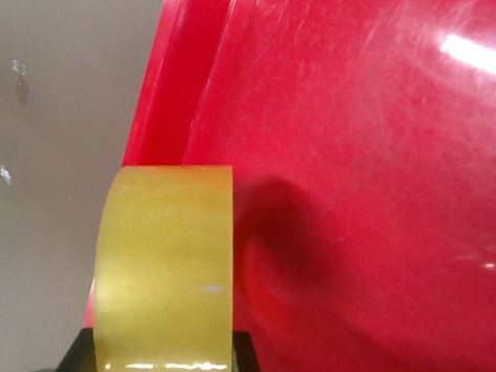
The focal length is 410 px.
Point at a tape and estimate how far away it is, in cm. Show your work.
Pixel: (164, 287)
Edges: (91, 290), (232, 289)
Size in pixels = √((232 − 91)² + (290 − 289)²) = 141 px
Real size ≈ 5.0 cm
Distance = focal length × real size ÷ size in pixels = 410 × 5.0 ÷ 141 = 14.5 cm
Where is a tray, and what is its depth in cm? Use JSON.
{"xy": [360, 161], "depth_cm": 18.2}
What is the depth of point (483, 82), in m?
0.147
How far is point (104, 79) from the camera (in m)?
0.326
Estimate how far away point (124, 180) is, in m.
0.168
